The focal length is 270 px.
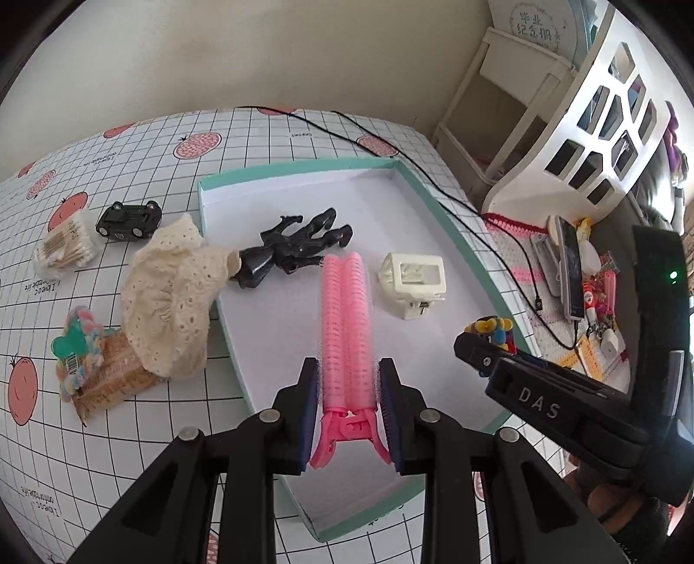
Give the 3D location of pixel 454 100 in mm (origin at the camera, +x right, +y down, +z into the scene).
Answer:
(229, -420, 414)

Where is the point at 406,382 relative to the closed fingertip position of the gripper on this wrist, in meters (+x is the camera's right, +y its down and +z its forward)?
(0.046, 0.028, 0.063)

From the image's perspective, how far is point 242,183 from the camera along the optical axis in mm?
227

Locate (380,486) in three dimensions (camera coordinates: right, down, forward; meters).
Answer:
(0.024, 0.131, 0.152)

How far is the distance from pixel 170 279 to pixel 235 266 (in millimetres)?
51

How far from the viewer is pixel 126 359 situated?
126mm

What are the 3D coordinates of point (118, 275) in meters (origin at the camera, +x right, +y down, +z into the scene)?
(-0.199, -0.020, 0.169)

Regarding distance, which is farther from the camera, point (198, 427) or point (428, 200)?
point (428, 200)

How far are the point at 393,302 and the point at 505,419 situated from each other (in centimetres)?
13.8

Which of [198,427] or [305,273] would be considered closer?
[198,427]

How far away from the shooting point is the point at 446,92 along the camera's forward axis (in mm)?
410

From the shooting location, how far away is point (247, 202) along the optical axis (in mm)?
235

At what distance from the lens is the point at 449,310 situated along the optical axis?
9.29 inches

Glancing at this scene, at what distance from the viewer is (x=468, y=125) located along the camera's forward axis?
468mm

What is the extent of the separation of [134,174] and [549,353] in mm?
558

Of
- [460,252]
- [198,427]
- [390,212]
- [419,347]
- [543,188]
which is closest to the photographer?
[198,427]

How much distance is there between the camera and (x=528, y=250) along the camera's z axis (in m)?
0.353

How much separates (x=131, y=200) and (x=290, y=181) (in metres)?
0.183

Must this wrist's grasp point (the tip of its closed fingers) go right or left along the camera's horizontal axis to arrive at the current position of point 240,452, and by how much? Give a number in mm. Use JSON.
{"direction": "left", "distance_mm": 28}

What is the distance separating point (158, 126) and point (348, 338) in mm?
442

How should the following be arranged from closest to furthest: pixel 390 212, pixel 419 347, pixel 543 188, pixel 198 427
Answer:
pixel 198 427
pixel 419 347
pixel 390 212
pixel 543 188

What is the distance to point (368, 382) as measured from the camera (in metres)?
0.103

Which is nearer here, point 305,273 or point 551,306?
point 305,273

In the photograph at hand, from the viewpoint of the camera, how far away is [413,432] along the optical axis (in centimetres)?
7.2

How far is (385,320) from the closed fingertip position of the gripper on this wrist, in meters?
0.091

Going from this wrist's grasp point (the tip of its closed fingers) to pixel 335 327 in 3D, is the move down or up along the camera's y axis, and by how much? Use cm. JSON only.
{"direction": "up", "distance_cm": 2.2}

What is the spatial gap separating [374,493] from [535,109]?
0.507m
